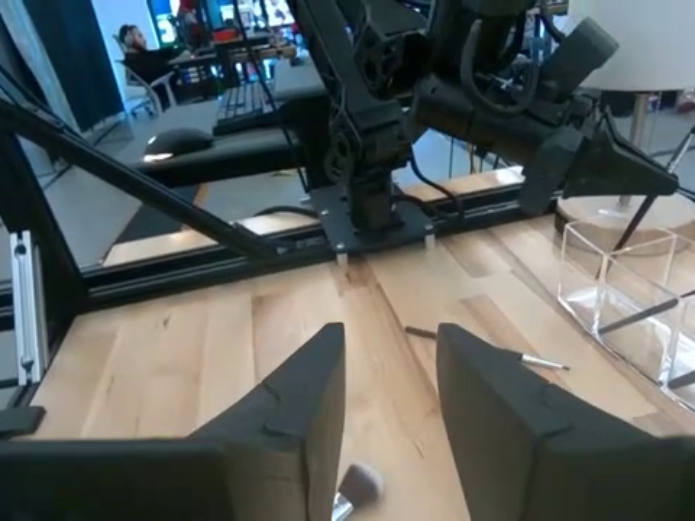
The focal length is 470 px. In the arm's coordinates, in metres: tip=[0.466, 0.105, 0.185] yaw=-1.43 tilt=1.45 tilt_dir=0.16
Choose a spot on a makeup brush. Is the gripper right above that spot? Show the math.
Makeup brush: pixel (359, 492)
Spot straight below the gripper: below the picture
Offset right in the picture: about -0.031 m
Offset up in the picture: about 0.102 m
Picture right, in the arm's axes = (cos(yaw), sin(yaw)) = (cos(-1.43), sin(-1.43)) = (0.140, -0.990)
Picture up, in the arm's axes = (-sin(yaw), cos(yaw)) = (0.990, 0.140)
Move = offset right * picture right + offset up * picture up = -0.031 * (0.140, -0.990) + 0.102 * (0.990, 0.140) = (0.097, 0.045) m
New position = tip + move = (0.466, 0.105) + (0.097, 0.045) = (0.563, 0.150) m
Distance to move = sqrt(0.097^2 + 0.045^2) = 0.107 m
Lined up (within 0.02 m)? 0.107 >= 0.02, so no
